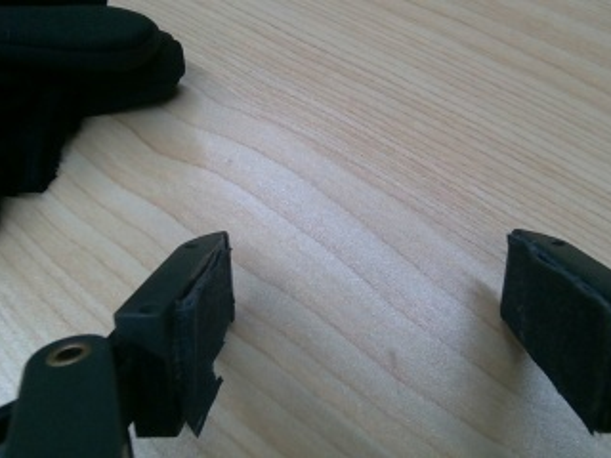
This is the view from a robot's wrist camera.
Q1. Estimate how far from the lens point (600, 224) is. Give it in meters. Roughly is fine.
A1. 0.11 m

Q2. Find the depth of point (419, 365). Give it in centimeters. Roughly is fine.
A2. 10 cm

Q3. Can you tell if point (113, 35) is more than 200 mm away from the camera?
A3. no

